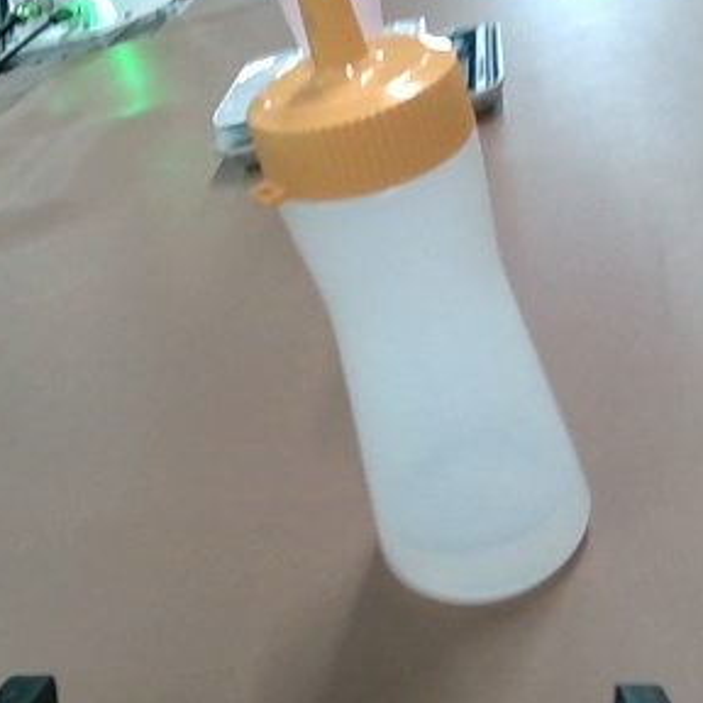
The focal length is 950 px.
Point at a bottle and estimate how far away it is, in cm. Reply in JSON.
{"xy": [364, 133], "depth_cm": 20.7}
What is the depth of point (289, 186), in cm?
22.2
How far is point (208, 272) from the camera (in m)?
0.532
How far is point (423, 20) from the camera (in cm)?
84.9
